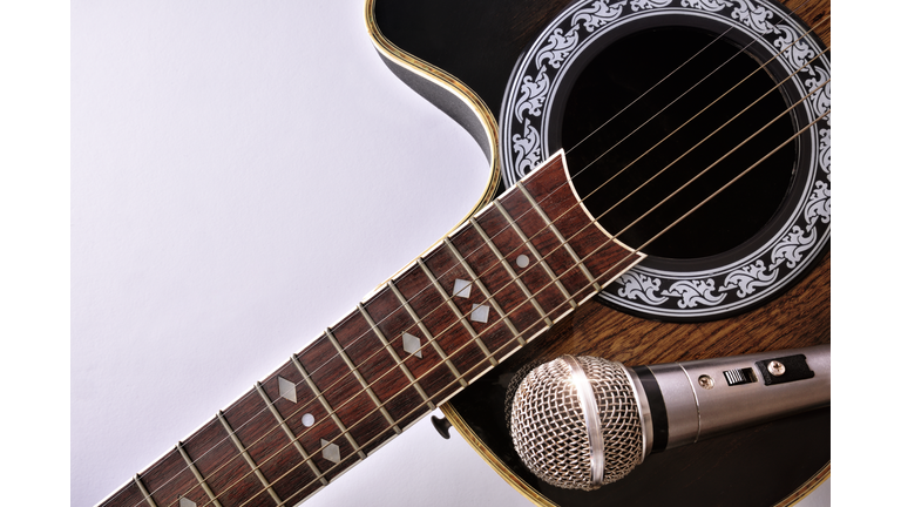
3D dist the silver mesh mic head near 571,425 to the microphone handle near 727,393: 3 inches
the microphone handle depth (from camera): 9 inches
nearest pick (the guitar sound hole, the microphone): The microphone
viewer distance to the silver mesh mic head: 8 inches
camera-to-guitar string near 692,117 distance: 11 inches
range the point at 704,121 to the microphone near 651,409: 5 inches
